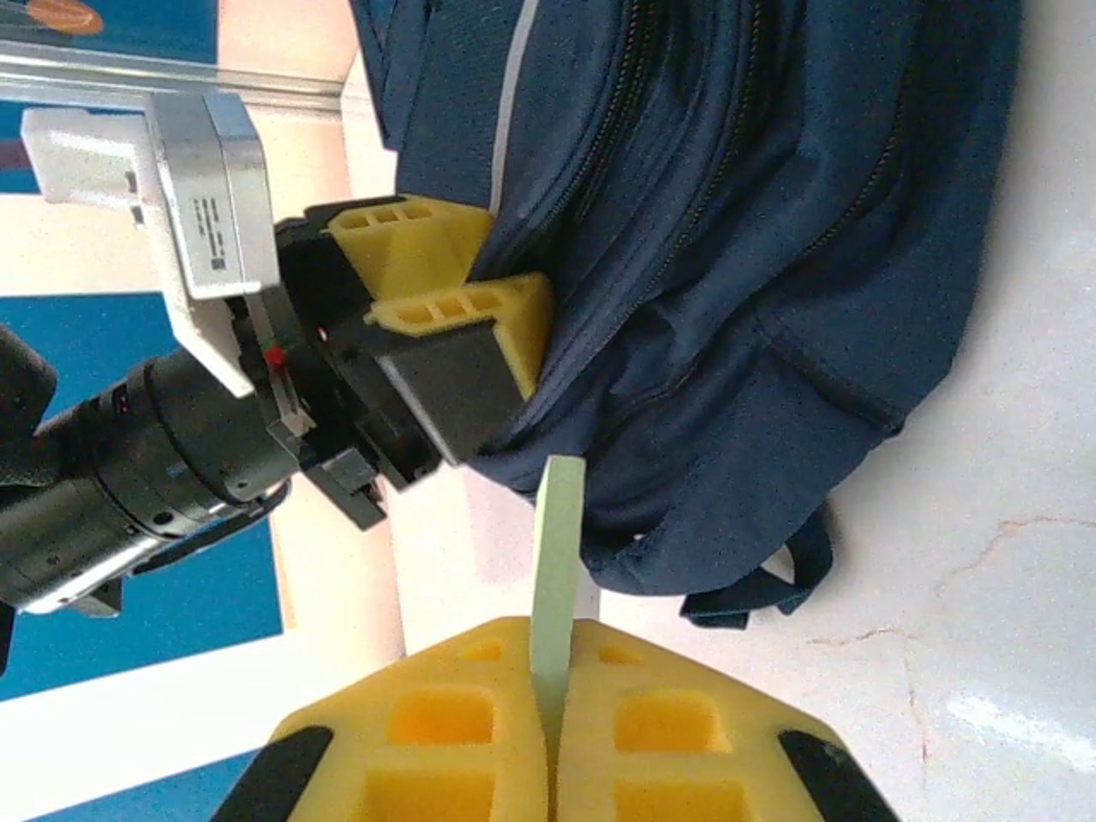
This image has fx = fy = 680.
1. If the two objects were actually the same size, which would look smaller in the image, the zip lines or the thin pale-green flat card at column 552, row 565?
the zip lines
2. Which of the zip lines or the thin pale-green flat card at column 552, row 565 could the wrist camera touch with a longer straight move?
the zip lines
